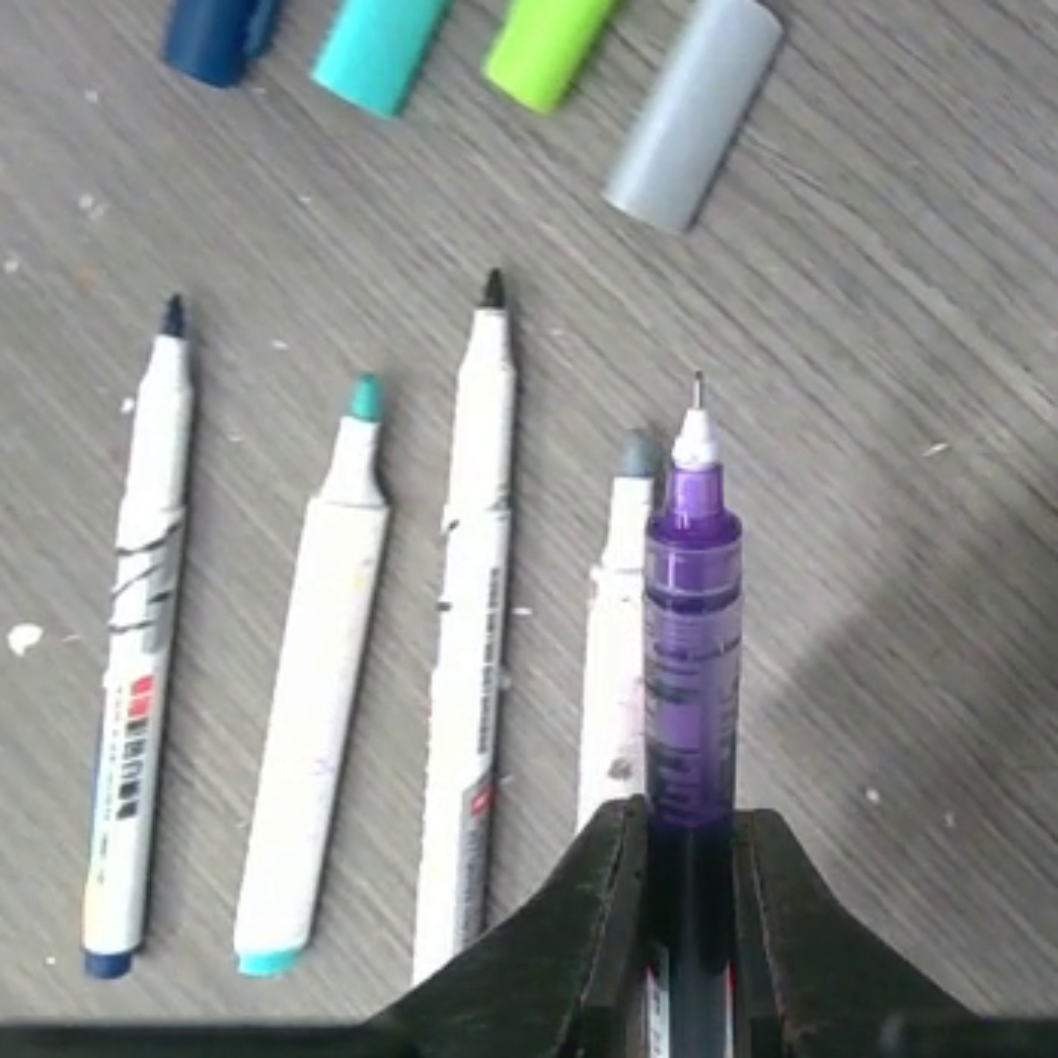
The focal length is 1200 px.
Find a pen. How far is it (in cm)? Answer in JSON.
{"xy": [159, 433], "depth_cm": 20.3}
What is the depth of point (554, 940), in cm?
9.8
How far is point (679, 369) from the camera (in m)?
0.17
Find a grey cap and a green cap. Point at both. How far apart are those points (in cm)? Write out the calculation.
Grey cap: at (706, 83), depth ≈ 15.4 cm
Green cap: at (557, 28), depth ≈ 15.8 cm
Difference in the image plane ≈ 2.2 cm
Depth difference = 15.8 - 15.4 = 0.4 cm
Distance = sqrt(difference in the image plane^2 + depth difference^2) = sqrt(2.2^2 + 0.4^2) = 2.2 cm
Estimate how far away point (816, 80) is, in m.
0.16
